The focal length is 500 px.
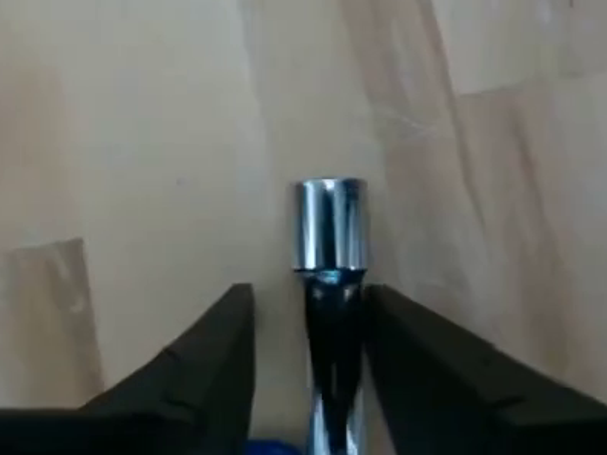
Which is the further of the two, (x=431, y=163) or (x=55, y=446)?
(x=431, y=163)

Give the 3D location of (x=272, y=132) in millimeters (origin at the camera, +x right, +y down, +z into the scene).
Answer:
(-6, -19, 100)

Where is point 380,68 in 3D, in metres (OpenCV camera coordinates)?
(0.015, -0.032, 0.101)

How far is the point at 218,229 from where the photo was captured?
99 millimetres

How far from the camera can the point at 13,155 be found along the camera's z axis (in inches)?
3.88

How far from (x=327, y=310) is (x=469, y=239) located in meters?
0.031

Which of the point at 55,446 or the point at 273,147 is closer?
the point at 55,446

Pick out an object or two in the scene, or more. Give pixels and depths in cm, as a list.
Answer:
- chrome-tipped driver [330, 328]: 9.5 cm

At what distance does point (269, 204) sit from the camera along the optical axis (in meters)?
0.099

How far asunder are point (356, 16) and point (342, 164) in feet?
0.100

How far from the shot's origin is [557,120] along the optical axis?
10.1cm

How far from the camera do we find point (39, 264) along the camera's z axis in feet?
0.320

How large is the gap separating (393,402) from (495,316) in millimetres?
26

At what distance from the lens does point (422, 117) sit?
101 mm

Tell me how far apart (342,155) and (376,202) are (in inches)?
0.45

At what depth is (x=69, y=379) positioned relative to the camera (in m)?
0.097

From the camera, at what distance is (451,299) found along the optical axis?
3.90 inches
